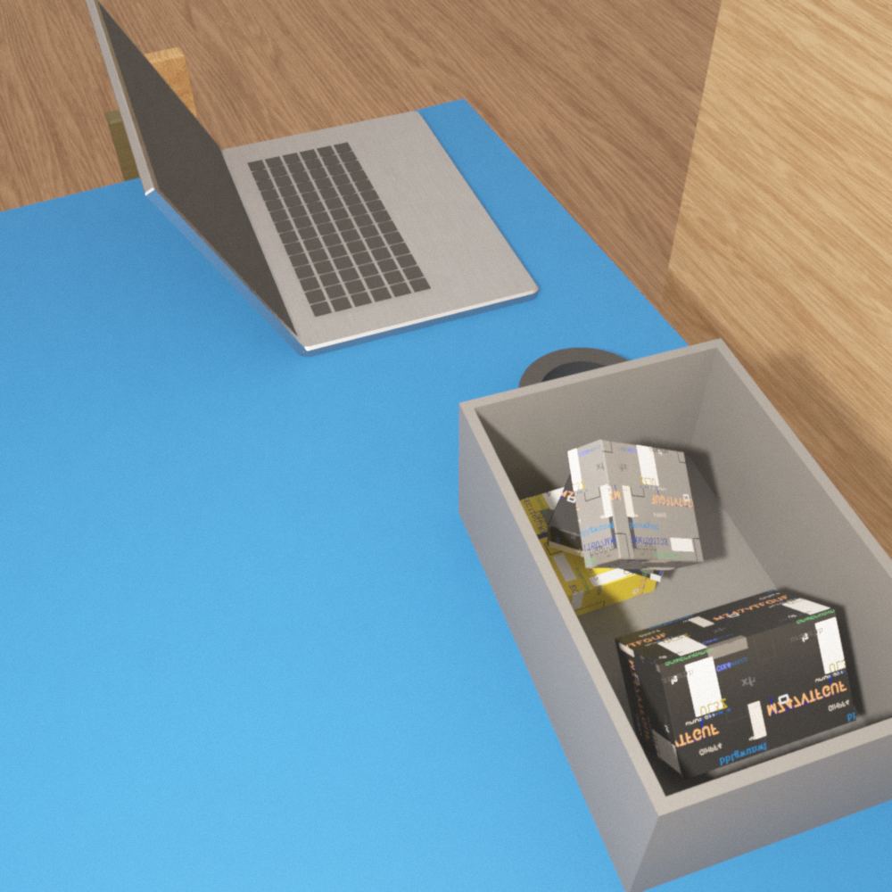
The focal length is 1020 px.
distance from the laptop @ (318, 215) to the box @ (634, 507): 53 cm
the box @ (634, 507) z-depth: 62 cm
distance from camera to the surface at (360, 574): 74 cm
the laptop @ (318, 215) observed depth: 101 cm
depth at the surface at (713, 97): 134 cm
the surface at (790, 582) distance to camera: 71 cm
distance camera to the surface at (602, 432): 75 cm
